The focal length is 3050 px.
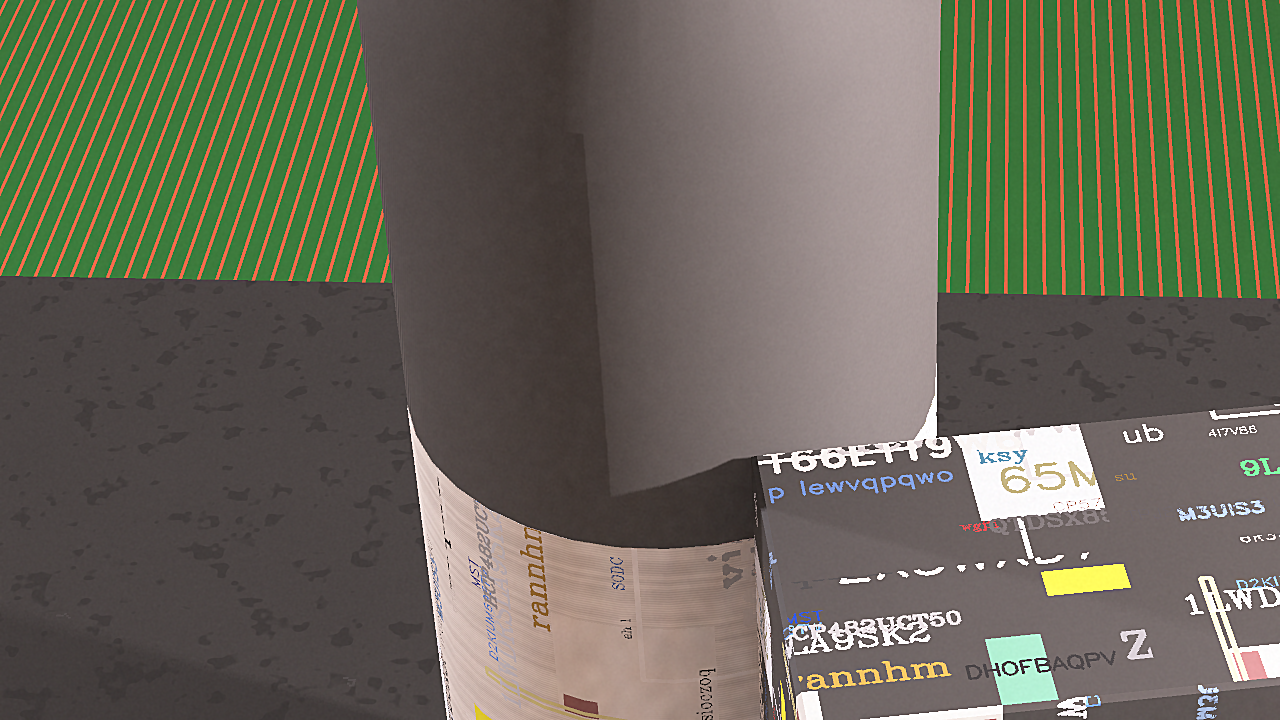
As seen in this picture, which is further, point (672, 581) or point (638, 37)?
point (672, 581)

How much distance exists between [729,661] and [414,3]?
0.121 m

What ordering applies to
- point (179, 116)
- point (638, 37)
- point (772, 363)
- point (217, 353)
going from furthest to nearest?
point (179, 116) > point (217, 353) > point (772, 363) > point (638, 37)

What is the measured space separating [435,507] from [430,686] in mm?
180

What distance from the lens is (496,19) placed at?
42.7 centimetres

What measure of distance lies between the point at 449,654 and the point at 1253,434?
0.146m

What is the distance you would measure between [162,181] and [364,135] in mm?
153

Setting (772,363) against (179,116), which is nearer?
(772,363)

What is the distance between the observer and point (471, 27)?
0.430m

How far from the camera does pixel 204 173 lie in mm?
2230

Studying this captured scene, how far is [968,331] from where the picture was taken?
2.499 ft

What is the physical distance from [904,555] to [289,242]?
174.2 cm

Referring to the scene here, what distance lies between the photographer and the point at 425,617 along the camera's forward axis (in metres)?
0.690

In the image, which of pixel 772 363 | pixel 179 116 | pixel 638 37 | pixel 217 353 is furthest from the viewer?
pixel 179 116

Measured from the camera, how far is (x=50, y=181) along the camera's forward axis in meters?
2.232

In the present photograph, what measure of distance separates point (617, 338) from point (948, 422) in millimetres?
298

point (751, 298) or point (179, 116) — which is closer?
point (751, 298)

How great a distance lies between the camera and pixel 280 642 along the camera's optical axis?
68.6 centimetres

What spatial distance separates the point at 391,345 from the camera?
2.523ft

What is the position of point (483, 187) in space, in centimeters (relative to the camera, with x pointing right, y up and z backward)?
(-2.3, 2.5, -43.9)

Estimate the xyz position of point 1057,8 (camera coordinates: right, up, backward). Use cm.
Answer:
(32.1, 27.0, -234.6)

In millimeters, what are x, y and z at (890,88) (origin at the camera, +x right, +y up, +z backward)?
(36, 39, -440)

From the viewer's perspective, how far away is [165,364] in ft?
2.519
